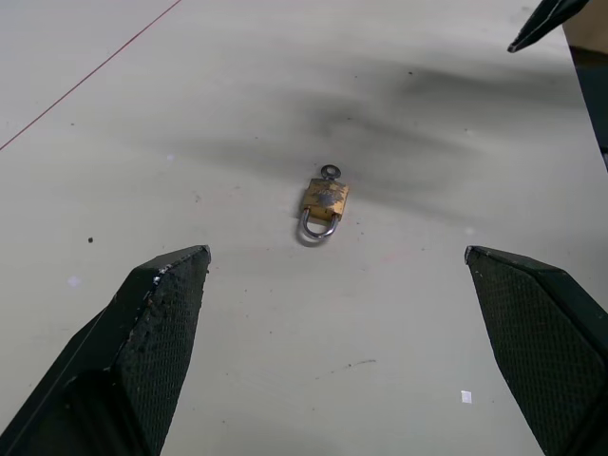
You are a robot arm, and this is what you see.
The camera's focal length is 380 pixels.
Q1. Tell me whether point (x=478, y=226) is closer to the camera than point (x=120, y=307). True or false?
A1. False

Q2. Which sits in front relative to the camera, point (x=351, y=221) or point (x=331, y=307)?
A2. point (x=331, y=307)

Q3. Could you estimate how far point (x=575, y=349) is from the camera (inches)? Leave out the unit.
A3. 2.5

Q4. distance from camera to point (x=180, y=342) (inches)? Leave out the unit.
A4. 3.1

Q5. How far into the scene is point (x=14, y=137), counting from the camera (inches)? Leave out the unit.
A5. 9.4

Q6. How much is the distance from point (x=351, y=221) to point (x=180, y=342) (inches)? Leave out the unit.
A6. 5.7

